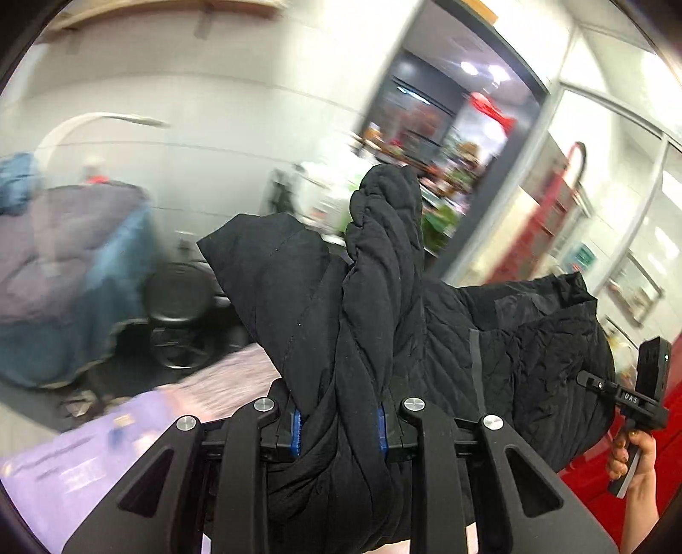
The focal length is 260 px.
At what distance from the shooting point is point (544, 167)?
1.260m

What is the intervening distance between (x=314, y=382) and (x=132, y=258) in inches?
35.18

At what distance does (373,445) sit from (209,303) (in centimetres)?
96.8

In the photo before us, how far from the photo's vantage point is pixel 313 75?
0.761 meters

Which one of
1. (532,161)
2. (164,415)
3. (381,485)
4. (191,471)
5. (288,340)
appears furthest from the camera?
(532,161)

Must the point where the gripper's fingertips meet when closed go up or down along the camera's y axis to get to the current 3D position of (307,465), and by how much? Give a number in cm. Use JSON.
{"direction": "down", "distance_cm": 2.1}

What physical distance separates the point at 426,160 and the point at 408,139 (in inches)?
21.07

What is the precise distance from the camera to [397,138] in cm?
384.1

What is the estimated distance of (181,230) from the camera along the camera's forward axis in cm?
106.2

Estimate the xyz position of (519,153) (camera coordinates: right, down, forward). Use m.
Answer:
(1.096, -0.817, 1.183)

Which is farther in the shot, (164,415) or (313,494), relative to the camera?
(164,415)

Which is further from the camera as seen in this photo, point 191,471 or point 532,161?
point 532,161

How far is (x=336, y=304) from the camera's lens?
0.351 feet

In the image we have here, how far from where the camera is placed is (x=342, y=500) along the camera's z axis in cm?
6.5

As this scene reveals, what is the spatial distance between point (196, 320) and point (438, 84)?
4573mm

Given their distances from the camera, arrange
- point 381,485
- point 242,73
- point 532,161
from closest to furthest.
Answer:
point 381,485, point 242,73, point 532,161

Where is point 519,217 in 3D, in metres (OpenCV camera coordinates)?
(1.262, -0.490, 1.507)

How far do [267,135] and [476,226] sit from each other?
1.358 metres

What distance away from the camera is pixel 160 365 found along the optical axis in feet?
3.302

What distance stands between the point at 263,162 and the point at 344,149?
15.83 inches

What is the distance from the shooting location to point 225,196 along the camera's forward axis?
103.1cm

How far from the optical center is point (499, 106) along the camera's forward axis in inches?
90.30

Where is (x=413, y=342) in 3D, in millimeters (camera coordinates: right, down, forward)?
(39, 30, 137)

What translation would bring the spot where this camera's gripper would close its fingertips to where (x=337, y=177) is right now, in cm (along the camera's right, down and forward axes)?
(-1.1, -34.1, 56.3)

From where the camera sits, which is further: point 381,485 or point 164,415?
point 164,415

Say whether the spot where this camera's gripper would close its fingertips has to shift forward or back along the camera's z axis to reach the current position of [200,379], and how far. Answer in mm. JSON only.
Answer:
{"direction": "forward", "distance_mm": 302}

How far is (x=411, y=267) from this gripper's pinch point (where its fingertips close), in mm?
61
